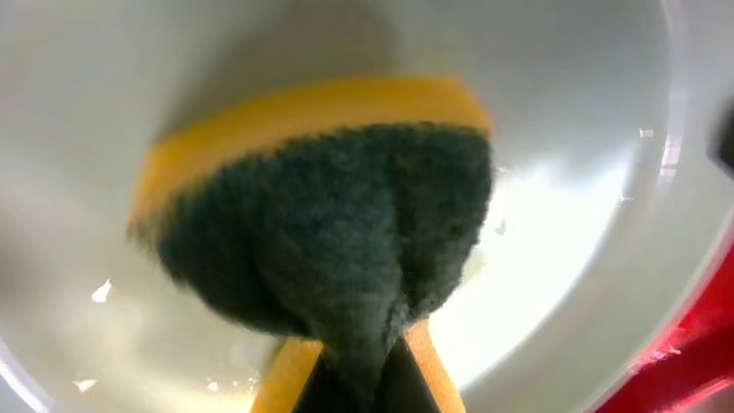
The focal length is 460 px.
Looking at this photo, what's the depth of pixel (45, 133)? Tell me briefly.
Looks like 76 mm.
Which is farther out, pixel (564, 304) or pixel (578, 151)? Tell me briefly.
Probably pixel (564, 304).
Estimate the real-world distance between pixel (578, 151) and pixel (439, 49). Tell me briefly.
About 51 mm.
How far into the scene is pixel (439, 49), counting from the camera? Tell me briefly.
91 mm.
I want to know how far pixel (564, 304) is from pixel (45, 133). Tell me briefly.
143 mm
